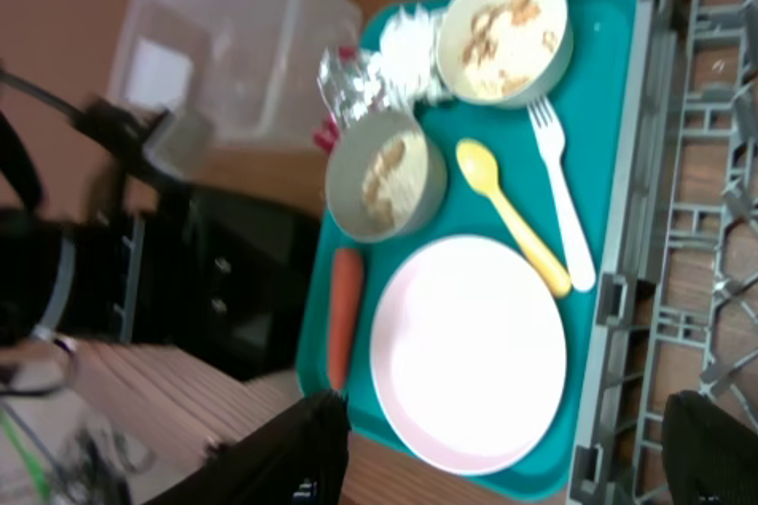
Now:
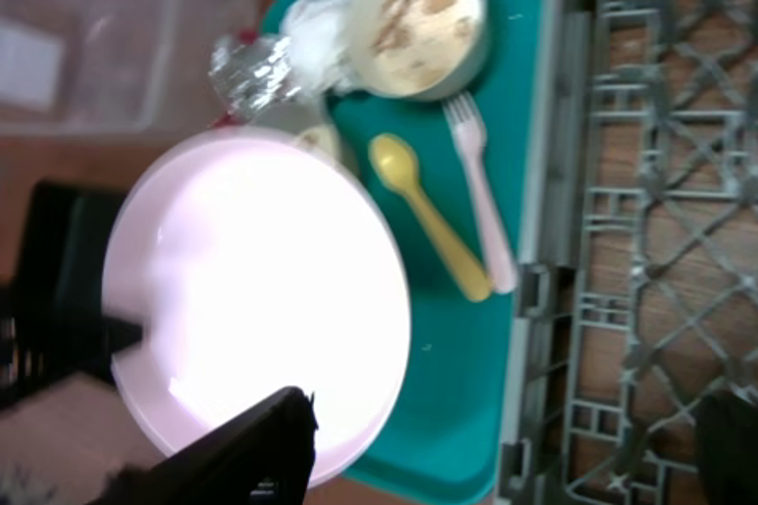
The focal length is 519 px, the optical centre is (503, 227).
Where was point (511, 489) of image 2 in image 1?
[583, 493]
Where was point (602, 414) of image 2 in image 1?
hidden
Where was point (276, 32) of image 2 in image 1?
[373, 47]
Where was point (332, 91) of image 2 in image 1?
[422, 100]
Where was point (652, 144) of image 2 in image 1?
[736, 162]
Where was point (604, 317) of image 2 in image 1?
[681, 333]
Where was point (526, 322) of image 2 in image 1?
[605, 330]
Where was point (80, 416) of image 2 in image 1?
[186, 391]
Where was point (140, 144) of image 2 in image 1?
[258, 147]
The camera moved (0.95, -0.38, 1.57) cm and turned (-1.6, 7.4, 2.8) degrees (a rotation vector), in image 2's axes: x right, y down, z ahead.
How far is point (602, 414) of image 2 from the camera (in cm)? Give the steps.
Same point in image 1: hidden, so can't triangulate
Depth ≈ 33.7 cm
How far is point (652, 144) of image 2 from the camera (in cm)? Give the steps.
Same point in image 1: (736, 162)
Lens distortion: small
Without the rotation = (736, 162) rotated by (1.6, -7.4, -2.8) degrees = (657, 141)
Shift in x = 657 − 652 = 5 px, too small to triangulate
Depth ≈ 34.5 cm
